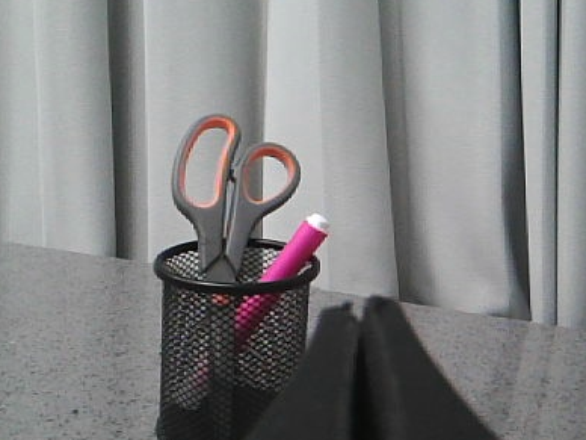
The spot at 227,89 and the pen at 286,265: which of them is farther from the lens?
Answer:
The spot at 227,89
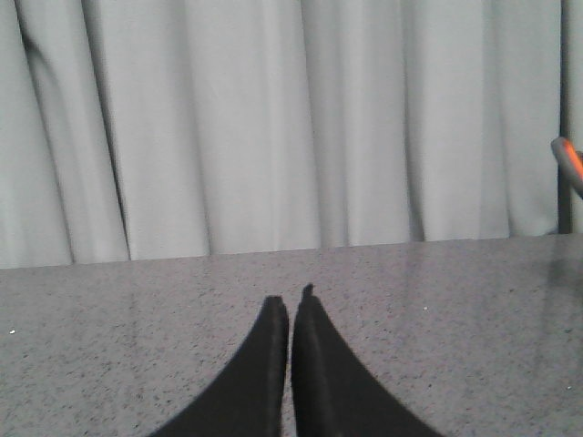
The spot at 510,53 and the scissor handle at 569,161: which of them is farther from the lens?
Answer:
The spot at 510,53
